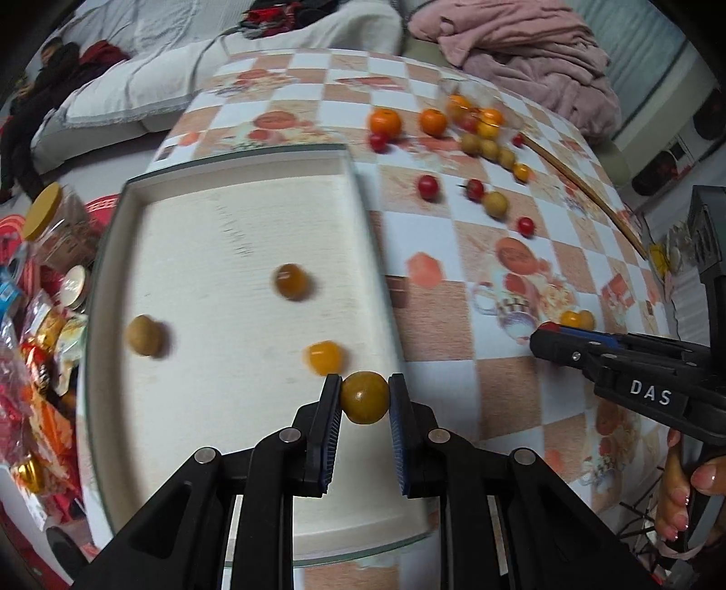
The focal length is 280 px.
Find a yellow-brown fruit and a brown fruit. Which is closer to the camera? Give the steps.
Yellow-brown fruit: at (365, 398), depth ~ 10.4 cm
Brown fruit: at (290, 282), depth ~ 17.0 cm
Depths: 10.4 < 17.0
Closer to the camera: yellow-brown fruit
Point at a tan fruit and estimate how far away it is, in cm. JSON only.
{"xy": [143, 335], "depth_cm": 13.7}
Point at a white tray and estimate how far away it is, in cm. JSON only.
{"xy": [218, 227], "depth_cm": 19.3}
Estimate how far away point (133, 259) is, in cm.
17.1
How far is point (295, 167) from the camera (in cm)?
21.6
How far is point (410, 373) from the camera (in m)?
0.185
